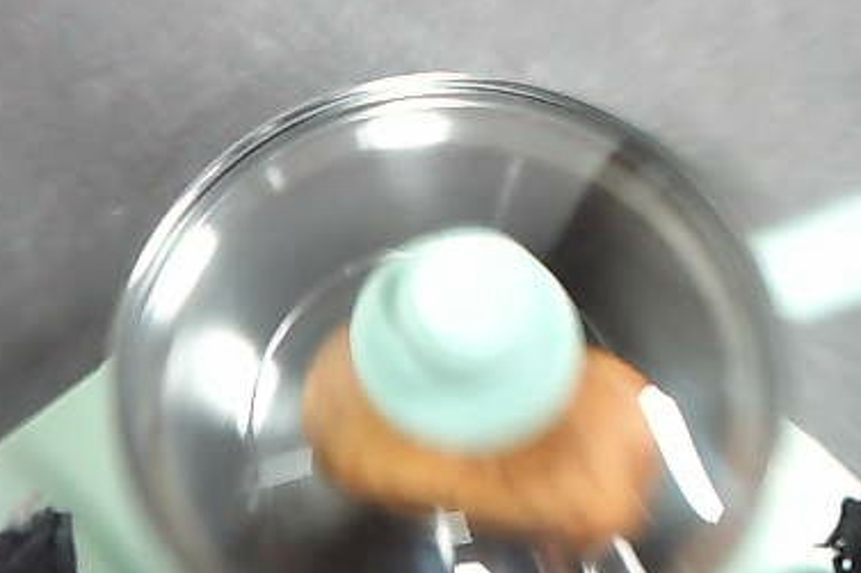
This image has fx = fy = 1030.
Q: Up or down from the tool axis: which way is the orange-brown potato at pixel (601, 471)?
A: down
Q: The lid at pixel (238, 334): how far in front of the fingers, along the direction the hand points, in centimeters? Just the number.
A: 13.4
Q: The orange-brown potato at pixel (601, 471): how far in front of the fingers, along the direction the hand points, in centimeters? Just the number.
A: 10.5
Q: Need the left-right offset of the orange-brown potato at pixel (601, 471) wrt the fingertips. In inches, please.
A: right 1.3
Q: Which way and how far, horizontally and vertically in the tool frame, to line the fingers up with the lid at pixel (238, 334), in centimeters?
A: left 5.6 and down 3.1
